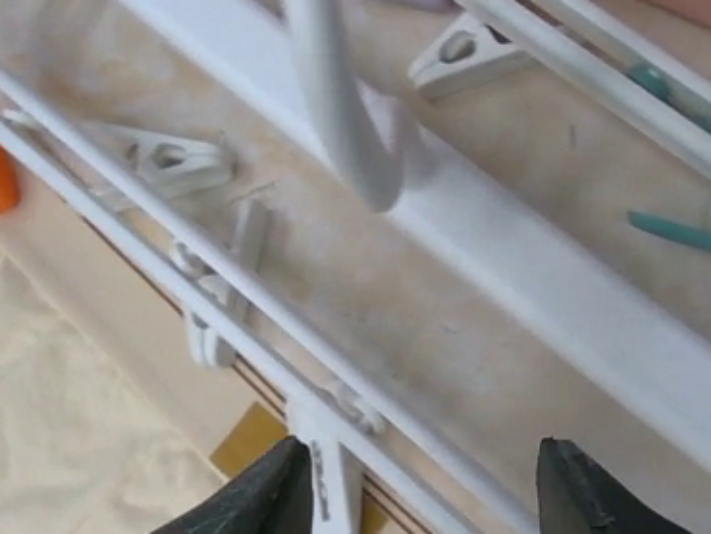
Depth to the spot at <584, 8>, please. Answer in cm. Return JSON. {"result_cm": 22.3}
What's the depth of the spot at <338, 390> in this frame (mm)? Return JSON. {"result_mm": 254}
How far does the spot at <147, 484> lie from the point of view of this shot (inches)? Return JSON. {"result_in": 10.6}
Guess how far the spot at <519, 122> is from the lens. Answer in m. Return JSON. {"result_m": 0.257}
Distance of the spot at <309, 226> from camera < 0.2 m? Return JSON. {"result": false}
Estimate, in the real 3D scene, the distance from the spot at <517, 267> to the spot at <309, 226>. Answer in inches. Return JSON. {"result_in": 3.3}
